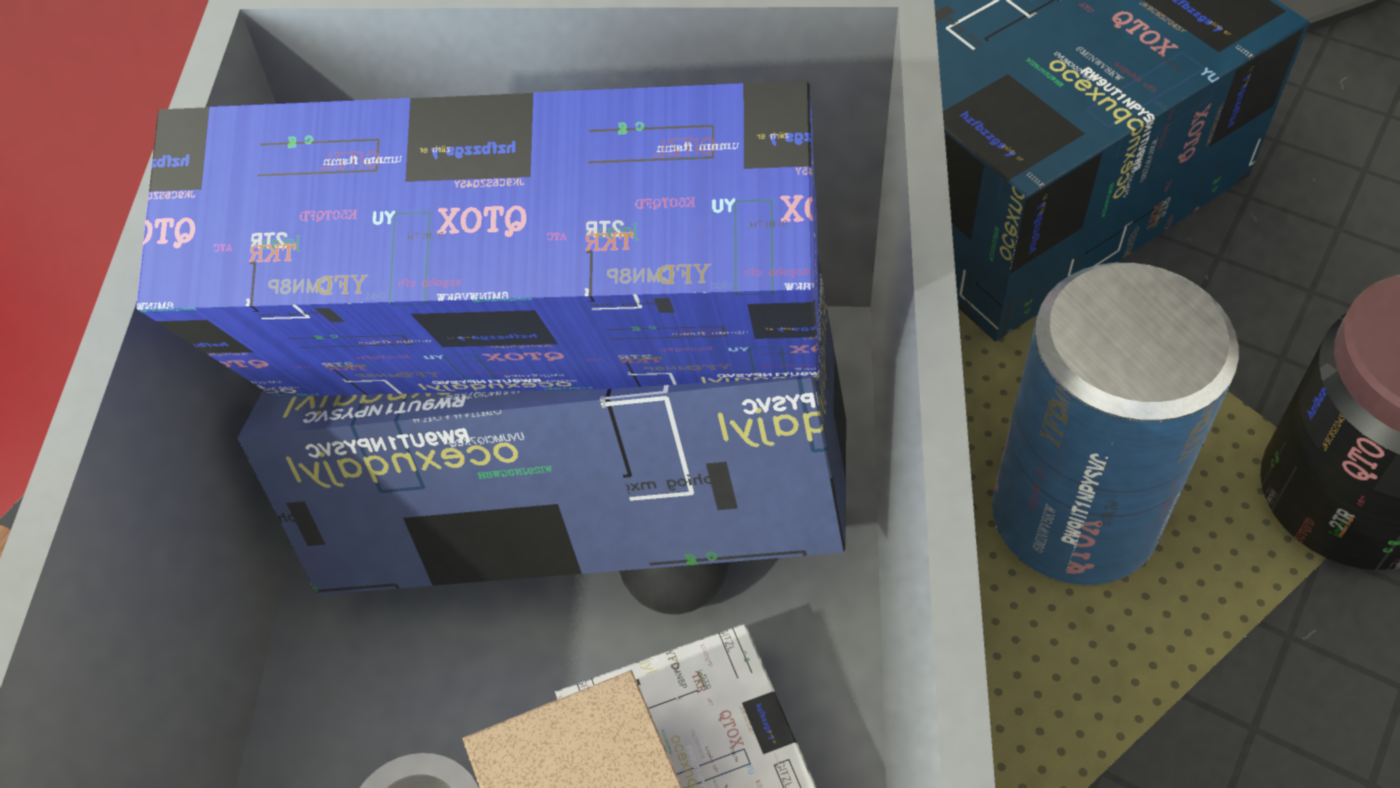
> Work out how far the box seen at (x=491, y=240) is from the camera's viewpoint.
375 millimeters
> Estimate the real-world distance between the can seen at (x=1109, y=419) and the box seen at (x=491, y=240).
210 millimeters
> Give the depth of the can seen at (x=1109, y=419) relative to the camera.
456 millimeters
